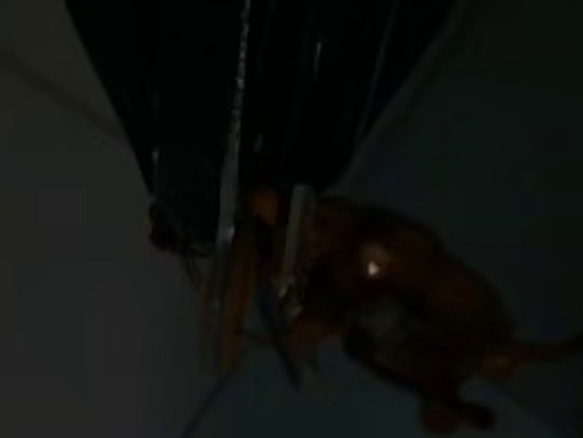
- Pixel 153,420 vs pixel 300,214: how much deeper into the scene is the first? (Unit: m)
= 0.599
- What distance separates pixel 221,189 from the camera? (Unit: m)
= 0.090
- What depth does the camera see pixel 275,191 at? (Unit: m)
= 0.093
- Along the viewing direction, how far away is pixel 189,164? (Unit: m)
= 0.087
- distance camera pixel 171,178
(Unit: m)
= 0.089
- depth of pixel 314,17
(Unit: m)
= 0.074
